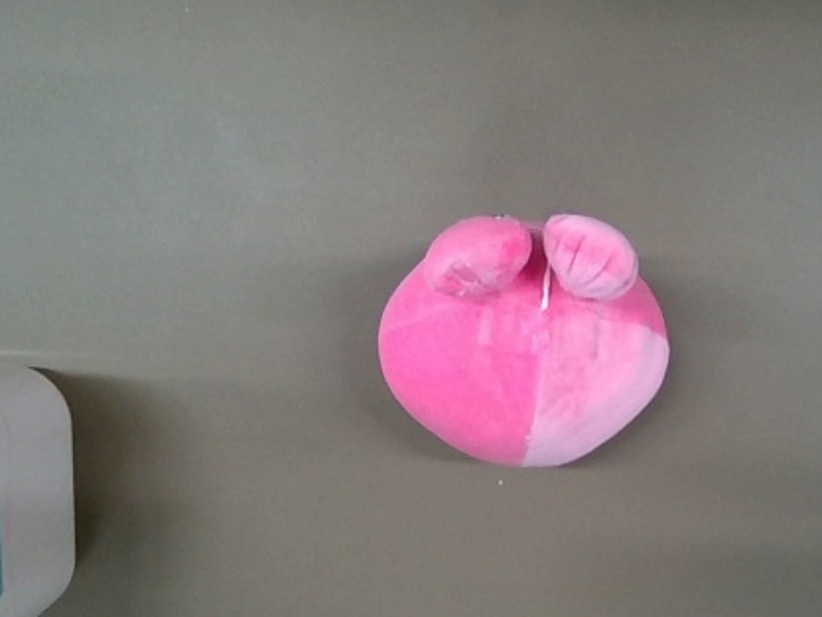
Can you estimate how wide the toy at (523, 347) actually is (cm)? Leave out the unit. 18.7
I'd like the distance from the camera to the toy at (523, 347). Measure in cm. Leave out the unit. 44.2
